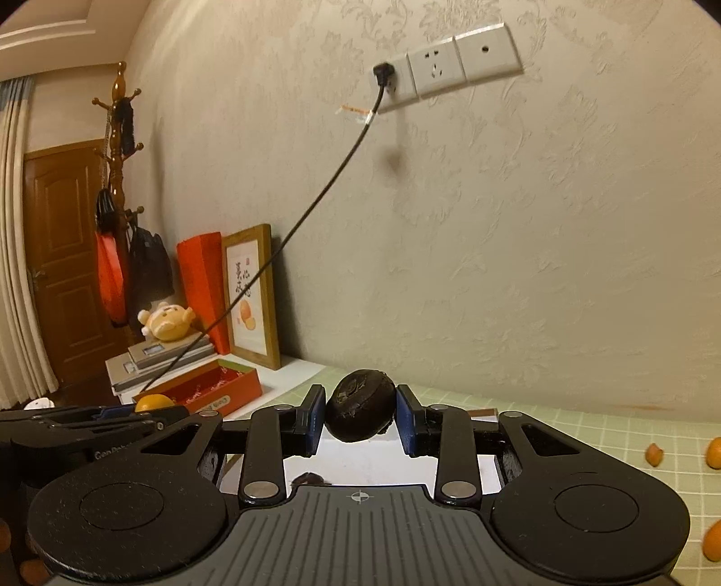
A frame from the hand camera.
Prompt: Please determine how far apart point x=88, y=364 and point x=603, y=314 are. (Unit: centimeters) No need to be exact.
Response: 314 centimeters

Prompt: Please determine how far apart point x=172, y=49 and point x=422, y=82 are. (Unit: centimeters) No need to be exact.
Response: 138 centimeters

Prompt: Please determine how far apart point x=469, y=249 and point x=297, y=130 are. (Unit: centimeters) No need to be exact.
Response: 44 centimeters

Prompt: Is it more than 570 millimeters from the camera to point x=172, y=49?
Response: yes

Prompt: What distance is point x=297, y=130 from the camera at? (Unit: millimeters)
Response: 635 millimeters

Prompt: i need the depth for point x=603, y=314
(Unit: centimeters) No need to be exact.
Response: 37 centimeters

